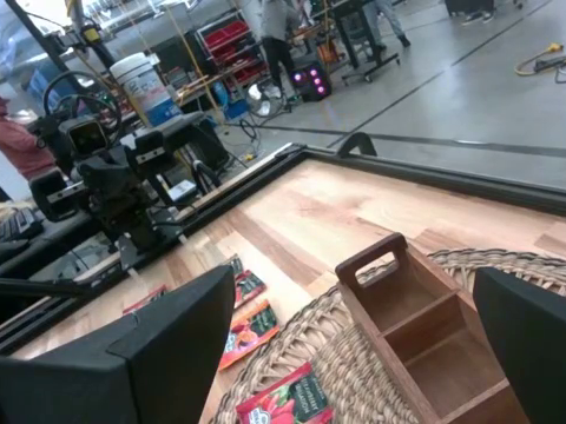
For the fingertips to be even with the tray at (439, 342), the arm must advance 14.5 cm.
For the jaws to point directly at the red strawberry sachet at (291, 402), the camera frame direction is down.
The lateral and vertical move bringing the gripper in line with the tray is 8.2 cm to the right and 14.0 cm down.
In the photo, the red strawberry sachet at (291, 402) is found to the left of the gripper.
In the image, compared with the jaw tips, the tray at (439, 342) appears lower.
